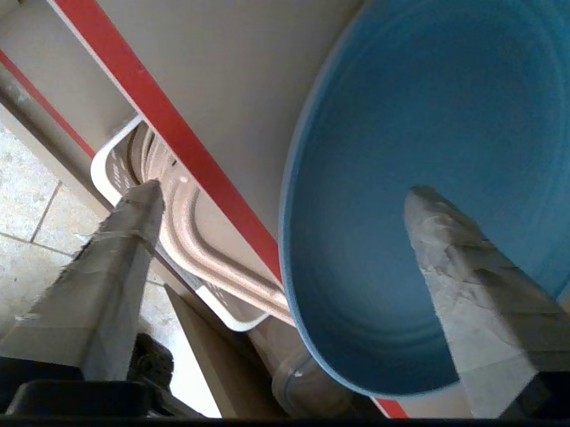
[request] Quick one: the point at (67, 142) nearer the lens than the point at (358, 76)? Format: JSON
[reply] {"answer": false}
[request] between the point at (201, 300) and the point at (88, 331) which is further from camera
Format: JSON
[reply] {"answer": "point at (201, 300)"}
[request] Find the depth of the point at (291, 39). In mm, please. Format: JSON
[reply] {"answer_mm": 129}
